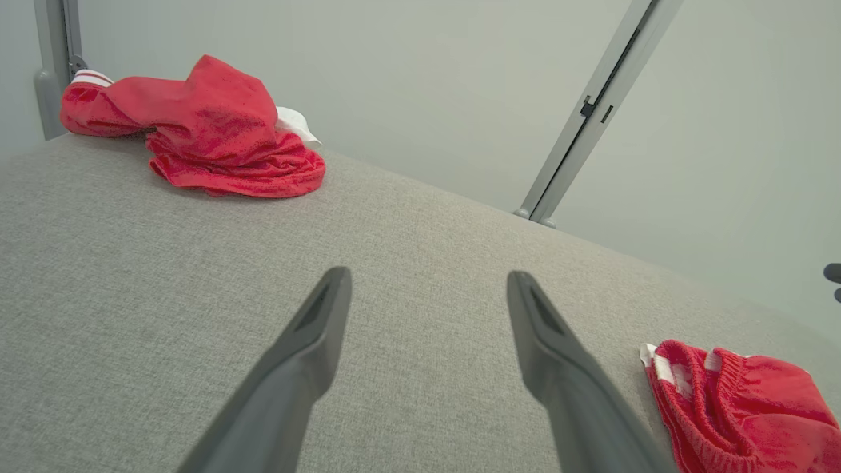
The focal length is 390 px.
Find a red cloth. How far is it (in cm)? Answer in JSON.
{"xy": [215, 141], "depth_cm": 30.5}
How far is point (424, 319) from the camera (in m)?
0.29
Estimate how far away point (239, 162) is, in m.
0.32
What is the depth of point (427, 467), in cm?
20.9
